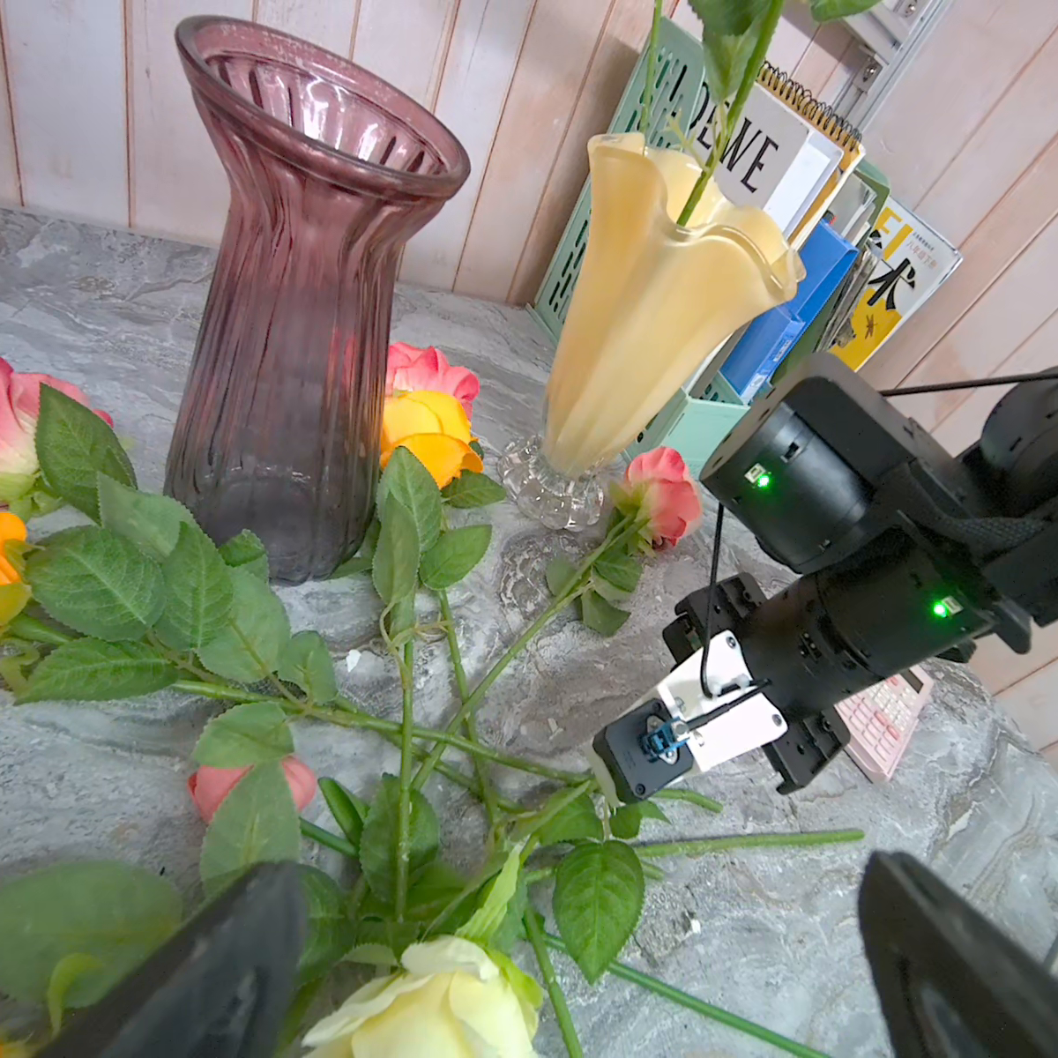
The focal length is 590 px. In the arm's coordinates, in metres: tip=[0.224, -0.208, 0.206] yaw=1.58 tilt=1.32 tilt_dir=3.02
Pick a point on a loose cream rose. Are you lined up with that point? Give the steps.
Loose cream rose: pixel (437, 999)
Going straight down, the gripper lands at: (411, 1015)
Gap right in the picture ~ 0.006 m
Gap up in the picture ~ 0.004 m
Picture right, in the arm's axes = (cos(yaw), sin(yaw)) = (cos(1.58), sin(1.58)) = (-0.009, 1.000)
Picture up, in the arm's axes = (-sin(yaw), cos(yaw)) = (-1.000, -0.009)
Move = gap right * picture right + gap up * picture up = 0.006 * (-0.009, 1.000) + 0.004 * (-1.000, -0.009) = (-0.004, 0.006) m
Target = tip + move = (0.224, -0.208) + (-0.004, 0.006) = (0.220, -0.202) m
Distance to move = sqrt((-0.004)**2 + 0.006**2) = 0.007 m
Lined up (within 0.02 m)? 0.007 < 0.02, so yes
